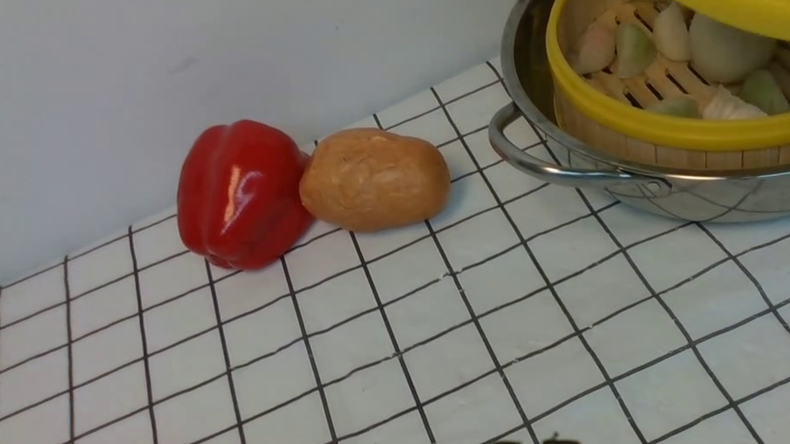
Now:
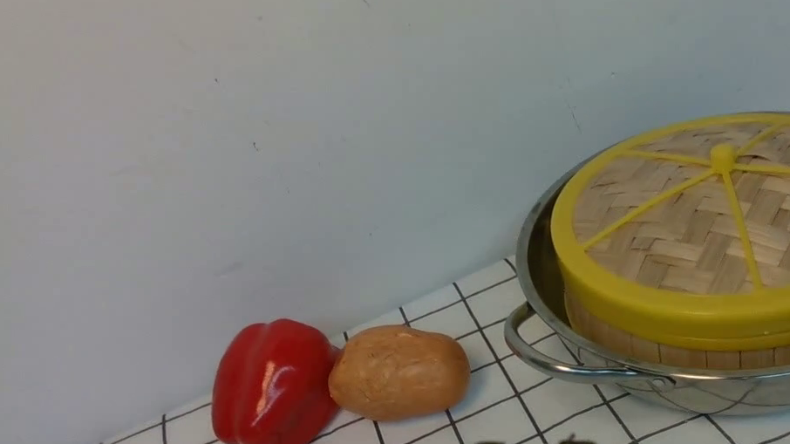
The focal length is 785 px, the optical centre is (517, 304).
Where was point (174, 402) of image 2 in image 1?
[140, 213]
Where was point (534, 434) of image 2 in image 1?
[518, 243]
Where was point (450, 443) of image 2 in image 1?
[430, 254]
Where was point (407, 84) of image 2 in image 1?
out of view
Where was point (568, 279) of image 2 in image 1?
[556, 74]
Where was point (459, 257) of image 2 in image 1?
[436, 58]
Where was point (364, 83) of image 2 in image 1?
out of view
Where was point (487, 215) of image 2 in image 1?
[467, 9]
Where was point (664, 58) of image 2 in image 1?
out of view
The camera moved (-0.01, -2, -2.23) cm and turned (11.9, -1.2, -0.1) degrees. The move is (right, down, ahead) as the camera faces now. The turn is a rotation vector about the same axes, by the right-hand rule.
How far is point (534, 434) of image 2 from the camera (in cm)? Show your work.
In image 1: (518, 243)
Lens distortion: small
Without the rotation = (518, 243) rotated by (-11.9, 1.2, 0.1) degrees = (535, 407)
Parallax in y = 407 - 434 = -27 px
Pixels from centre = 407 - 304 = 103 px
Depth = (focal length * move down - pixels from centre * move ahead) / parallax = (785 * (-2) - 103 * (-2.23)) / (-27) = (-1570 - (-229.69)) / (-27) = -1340.31 / (-27) = 49.6 cm
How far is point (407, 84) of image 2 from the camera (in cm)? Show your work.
In image 1: out of view, so can't triangulate
Estimated depth: about 53.7 cm
